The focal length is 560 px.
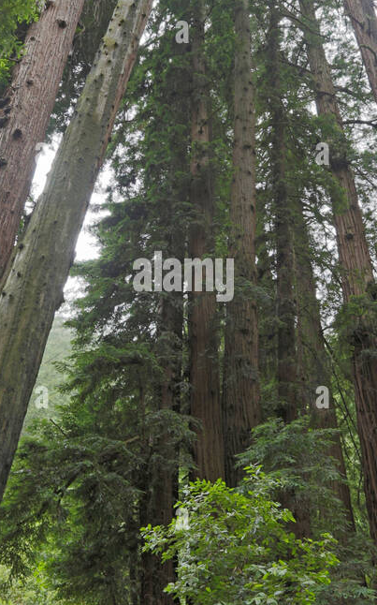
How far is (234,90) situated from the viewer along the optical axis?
9464 mm

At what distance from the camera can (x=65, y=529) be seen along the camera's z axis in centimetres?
623

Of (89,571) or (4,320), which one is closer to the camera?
(4,320)

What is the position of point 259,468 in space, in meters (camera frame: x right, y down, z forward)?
(0.54, 1.26, 4.22)

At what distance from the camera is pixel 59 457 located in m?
6.09

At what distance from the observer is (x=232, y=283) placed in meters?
7.43

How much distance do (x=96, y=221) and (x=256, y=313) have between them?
13.9 feet

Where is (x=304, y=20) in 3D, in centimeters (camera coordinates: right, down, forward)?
(245, -595, 1208)

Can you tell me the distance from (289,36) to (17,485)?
10.9m

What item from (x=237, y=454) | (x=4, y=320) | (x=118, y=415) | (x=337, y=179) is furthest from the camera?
(x=337, y=179)

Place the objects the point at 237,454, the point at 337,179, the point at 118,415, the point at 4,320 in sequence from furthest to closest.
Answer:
the point at 337,179 > the point at 118,415 > the point at 237,454 > the point at 4,320

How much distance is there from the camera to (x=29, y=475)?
19.5 feet

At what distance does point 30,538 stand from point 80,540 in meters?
0.62

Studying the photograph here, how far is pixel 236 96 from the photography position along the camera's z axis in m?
9.33

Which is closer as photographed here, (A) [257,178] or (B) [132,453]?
(B) [132,453]

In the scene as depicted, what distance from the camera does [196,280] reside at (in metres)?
7.96

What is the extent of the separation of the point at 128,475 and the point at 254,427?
176 centimetres

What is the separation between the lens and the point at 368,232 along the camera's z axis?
11541 millimetres

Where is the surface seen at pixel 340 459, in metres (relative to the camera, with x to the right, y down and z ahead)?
(2.53, 2.61, 9.25)

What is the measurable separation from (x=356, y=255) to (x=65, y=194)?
5.67 metres

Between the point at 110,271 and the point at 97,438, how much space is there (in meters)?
3.20

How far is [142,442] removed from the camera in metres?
6.94
